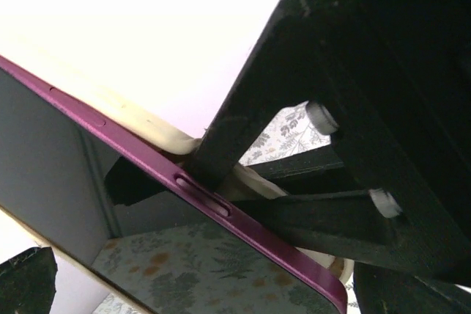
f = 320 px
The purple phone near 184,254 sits 0.9 cm from the gripper's fingertips.
